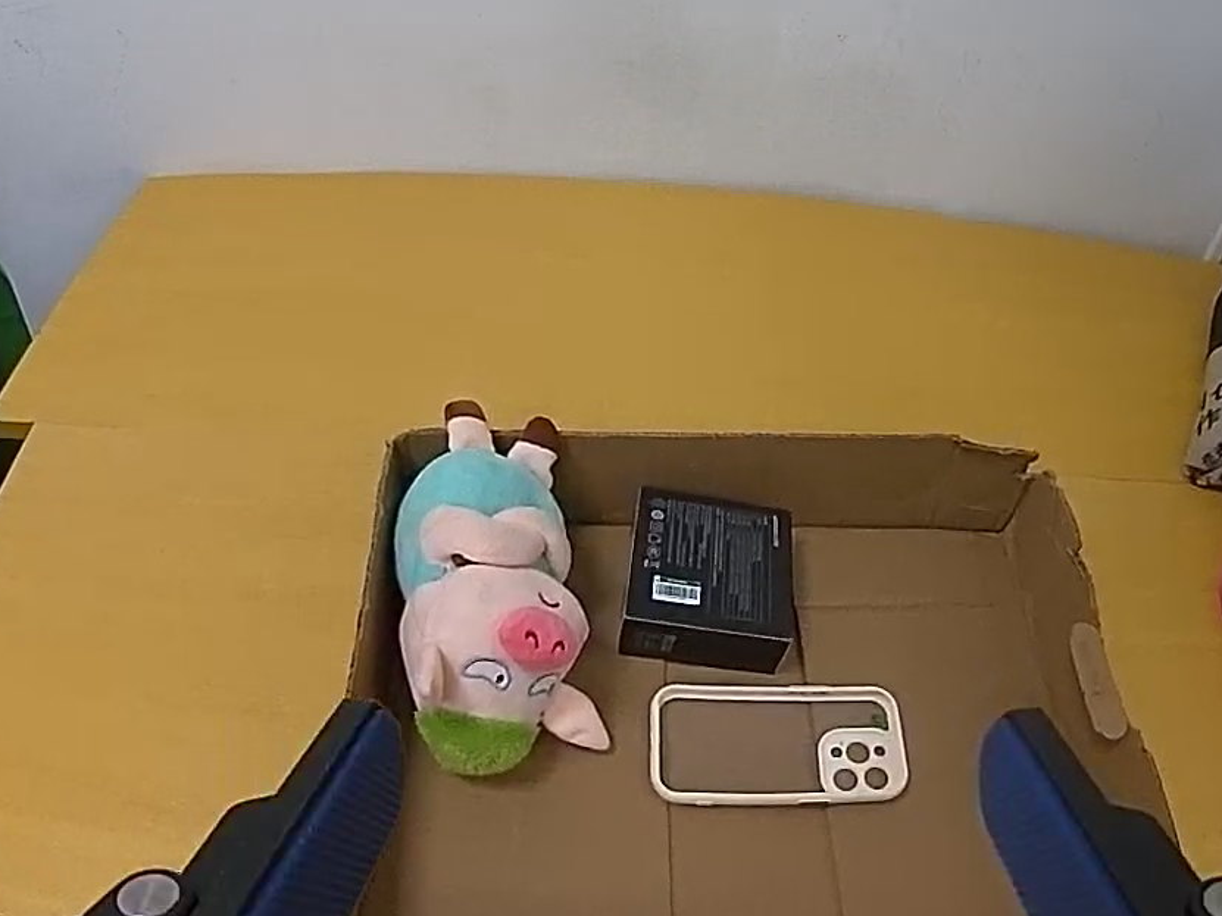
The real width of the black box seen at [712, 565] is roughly 99 mm.
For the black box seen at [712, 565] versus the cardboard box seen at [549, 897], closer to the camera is the cardboard box.
